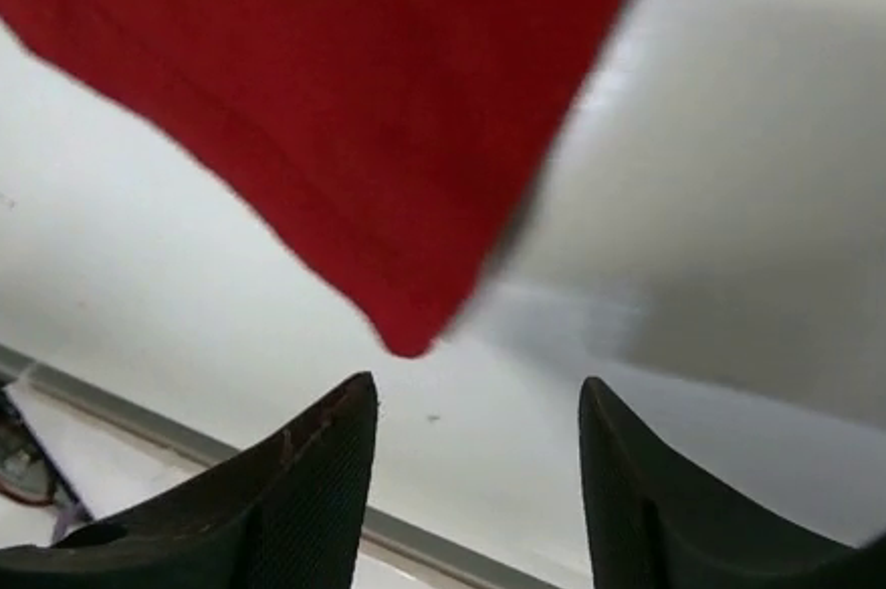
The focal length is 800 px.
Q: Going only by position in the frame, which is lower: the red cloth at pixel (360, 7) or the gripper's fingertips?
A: The gripper's fingertips.
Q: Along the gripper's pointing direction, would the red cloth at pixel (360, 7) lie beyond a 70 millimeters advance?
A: Nope.
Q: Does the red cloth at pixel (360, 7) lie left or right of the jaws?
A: left
